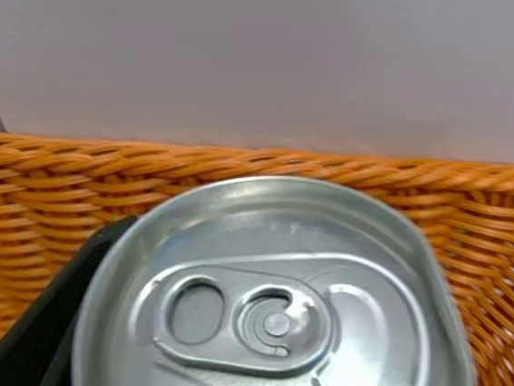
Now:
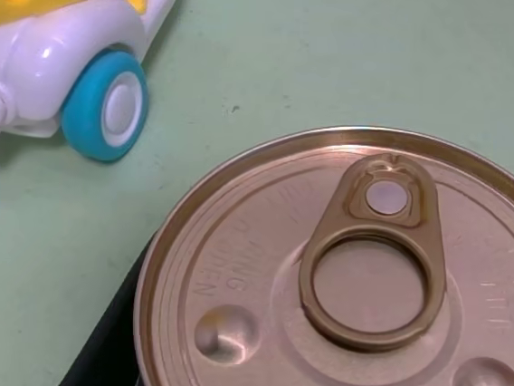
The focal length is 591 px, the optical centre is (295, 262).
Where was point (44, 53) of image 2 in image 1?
out of view
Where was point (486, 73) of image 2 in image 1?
out of view
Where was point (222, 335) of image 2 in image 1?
out of view
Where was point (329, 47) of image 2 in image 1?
out of view
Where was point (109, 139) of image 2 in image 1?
out of view
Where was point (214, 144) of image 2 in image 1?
out of view
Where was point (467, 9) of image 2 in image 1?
out of view
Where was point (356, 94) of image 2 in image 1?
out of view
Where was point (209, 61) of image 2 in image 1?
out of view
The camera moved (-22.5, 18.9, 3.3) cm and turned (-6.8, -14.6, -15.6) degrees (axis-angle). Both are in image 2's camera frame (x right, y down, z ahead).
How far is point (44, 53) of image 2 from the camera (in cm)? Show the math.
In image 1: out of view, so can't triangulate
Depth by eye ≈ 11.5 cm
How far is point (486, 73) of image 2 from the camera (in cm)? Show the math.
In image 1: out of view, so can't triangulate
Depth by eye ≈ 15.5 cm
